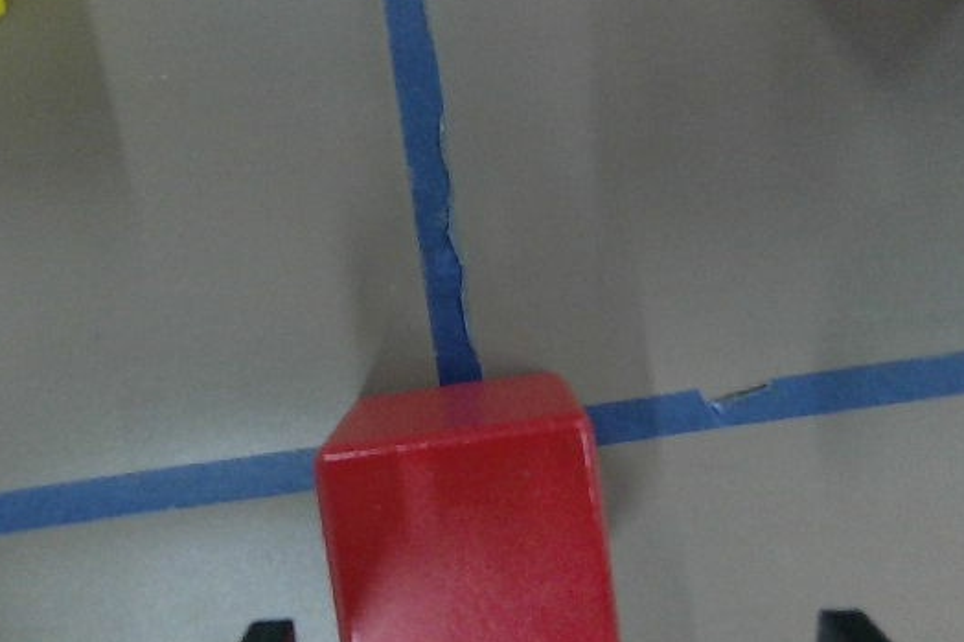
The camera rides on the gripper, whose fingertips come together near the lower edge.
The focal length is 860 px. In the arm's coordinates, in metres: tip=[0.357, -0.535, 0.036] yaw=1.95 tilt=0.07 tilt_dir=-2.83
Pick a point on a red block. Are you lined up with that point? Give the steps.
Red block: at (466, 532)
Where the gripper would land: (550, 633)
Error right in the image ≈ -0.015 m
Error up in the image ≈ 0.021 m
Image right, in the arm's axes = (cos(yaw), sin(yaw)) = (cos(1.95), sin(1.95)) = (-0.370, 0.929)
Image up, in the arm's axes = (-sin(yaw), cos(yaw)) = (-0.929, -0.370)
Move = error right * image right + error up * image up = -0.015 * (-0.370, 0.929) + 0.021 * (-0.929, -0.370) = (-0.014, -0.022) m
New position = tip + move = (0.357, -0.535) + (-0.014, -0.022) = (0.343, -0.557) m
Length of the move = sqrt((-0.014)^2 + (-0.022)^2) = 0.026 m
Lined up (within 0.02 m)? 0.026 >= 0.02, so no
